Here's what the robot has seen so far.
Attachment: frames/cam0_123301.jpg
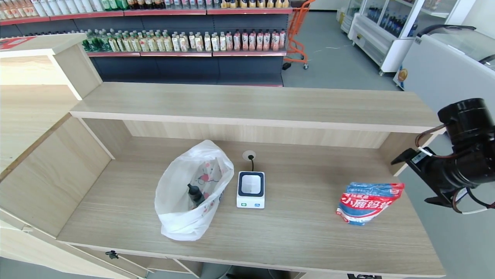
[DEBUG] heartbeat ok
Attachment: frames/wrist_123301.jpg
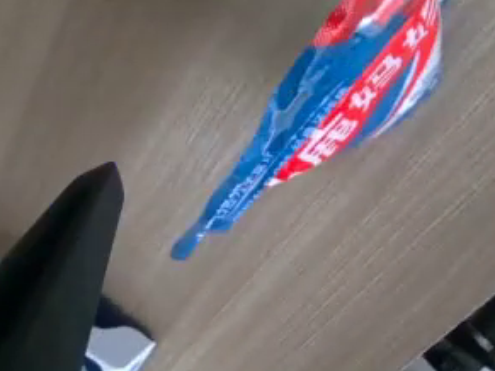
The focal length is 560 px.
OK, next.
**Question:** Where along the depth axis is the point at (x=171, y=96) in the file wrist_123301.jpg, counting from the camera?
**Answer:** Seen from the camera, the point at (x=171, y=96) in the file wrist_123301.jpg lies at a depth of 16.1 inches.

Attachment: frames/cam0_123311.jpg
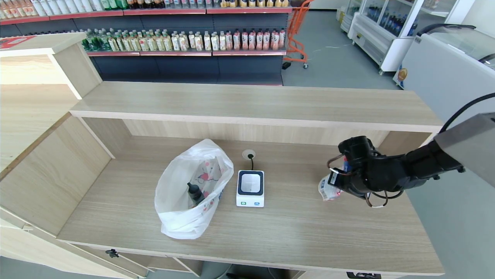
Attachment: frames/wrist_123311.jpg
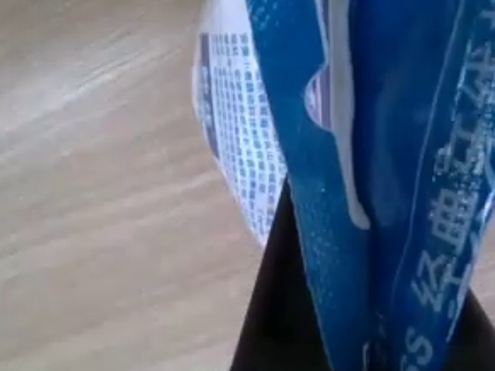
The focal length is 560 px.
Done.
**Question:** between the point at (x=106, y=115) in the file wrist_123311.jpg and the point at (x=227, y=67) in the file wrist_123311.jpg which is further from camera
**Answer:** Of the pair the point at (x=106, y=115) in the file wrist_123311.jpg and the point at (x=227, y=67) in the file wrist_123311.jpg, the one farther out is the point at (x=106, y=115) in the file wrist_123311.jpg.

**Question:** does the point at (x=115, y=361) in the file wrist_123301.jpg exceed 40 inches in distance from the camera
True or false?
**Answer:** false

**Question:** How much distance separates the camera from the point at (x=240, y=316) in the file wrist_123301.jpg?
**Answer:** The estimated depth of the point at (x=240, y=316) in the file wrist_123301.jpg from the camera is 17.3 inches.

